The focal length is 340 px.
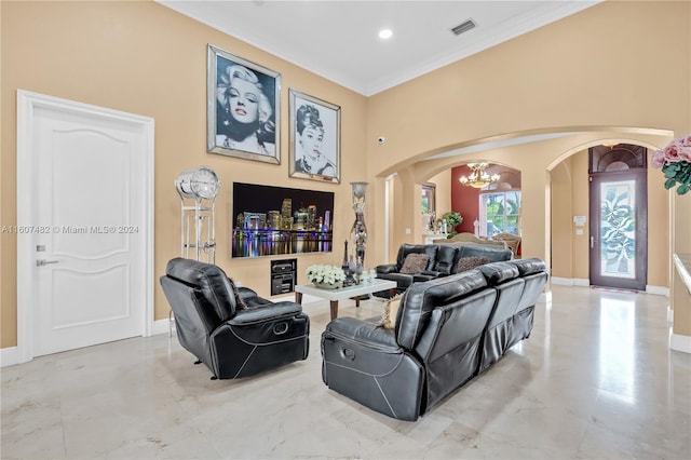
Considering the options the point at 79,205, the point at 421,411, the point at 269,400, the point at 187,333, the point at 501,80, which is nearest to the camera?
the point at 421,411

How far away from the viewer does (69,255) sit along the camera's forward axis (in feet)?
11.4

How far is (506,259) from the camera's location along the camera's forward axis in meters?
5.23

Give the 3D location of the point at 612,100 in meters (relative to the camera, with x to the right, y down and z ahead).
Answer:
(3.02, -1.46, 3.88)

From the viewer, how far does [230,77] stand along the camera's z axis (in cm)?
459

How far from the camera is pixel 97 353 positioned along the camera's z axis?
3.39 metres

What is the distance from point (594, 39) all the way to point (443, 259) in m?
3.57

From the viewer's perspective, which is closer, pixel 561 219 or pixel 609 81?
pixel 609 81

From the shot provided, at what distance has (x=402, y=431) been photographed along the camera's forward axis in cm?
210

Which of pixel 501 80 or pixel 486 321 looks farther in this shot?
pixel 501 80

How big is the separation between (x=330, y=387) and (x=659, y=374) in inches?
112

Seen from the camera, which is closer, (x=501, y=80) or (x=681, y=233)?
(x=681, y=233)

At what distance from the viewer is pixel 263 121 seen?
4941mm

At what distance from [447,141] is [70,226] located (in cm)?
494

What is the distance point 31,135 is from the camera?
3199 millimetres

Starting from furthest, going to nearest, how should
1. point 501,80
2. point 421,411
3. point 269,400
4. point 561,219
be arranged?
point 561,219
point 501,80
point 269,400
point 421,411

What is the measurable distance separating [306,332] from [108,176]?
2723 millimetres

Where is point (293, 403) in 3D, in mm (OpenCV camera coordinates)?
(-373, 1235, 2439)

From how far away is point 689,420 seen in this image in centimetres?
222

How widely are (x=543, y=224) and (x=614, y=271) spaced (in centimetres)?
248

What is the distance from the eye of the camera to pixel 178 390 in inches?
103

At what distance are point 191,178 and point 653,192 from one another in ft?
26.3

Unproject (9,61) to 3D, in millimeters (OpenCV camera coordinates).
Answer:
(-3022, -1518, 3076)
